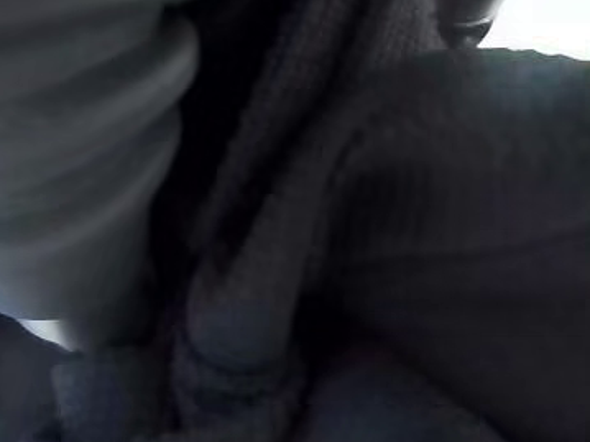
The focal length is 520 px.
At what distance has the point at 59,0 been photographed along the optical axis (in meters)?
0.053

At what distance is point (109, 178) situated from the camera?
0.068 m

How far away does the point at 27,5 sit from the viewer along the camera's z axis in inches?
2.03

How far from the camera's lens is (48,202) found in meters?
0.065

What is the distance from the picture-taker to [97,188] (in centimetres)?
6.7

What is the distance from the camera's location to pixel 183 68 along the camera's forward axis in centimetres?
6.6

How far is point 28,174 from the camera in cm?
6.0

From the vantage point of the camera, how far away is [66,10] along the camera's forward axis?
5.4 cm

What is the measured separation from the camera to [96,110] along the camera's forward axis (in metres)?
0.060
